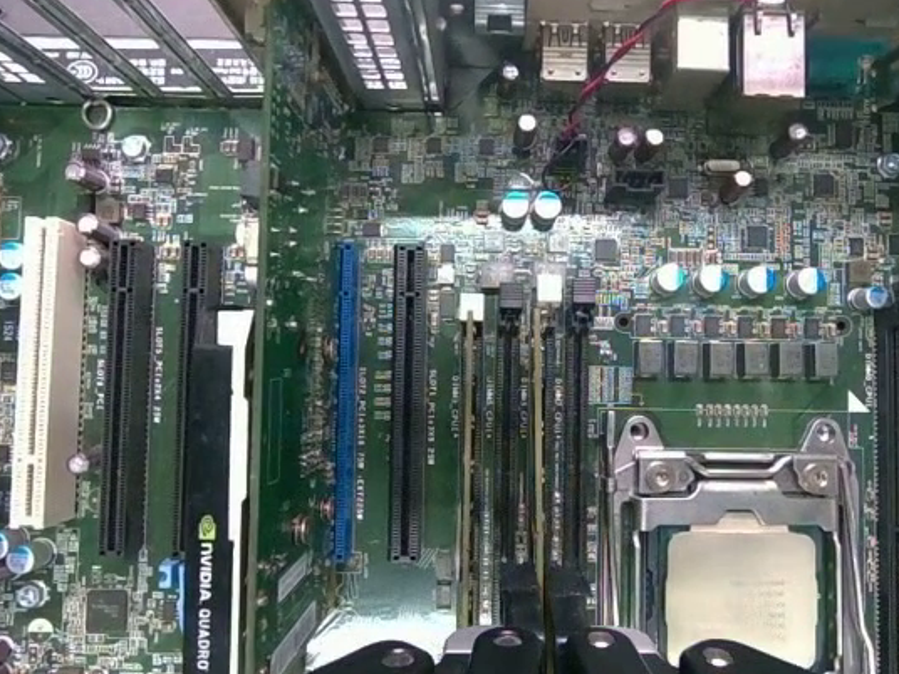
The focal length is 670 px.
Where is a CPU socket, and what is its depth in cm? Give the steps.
Pixel: (738, 589)
Endpoints: (603, 547), (858, 554)
Span in the image = √((858 − 603)² + (554 − 547)²) = 255 px
Real span ≈ 7.4 cm
Distance from the camera = focal length × real span ÷ span in the image = 670 × 7.4 ÷ 255 = 19.4 cm
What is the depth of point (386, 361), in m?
0.196
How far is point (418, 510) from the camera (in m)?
0.192
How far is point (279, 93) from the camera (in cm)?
13.2
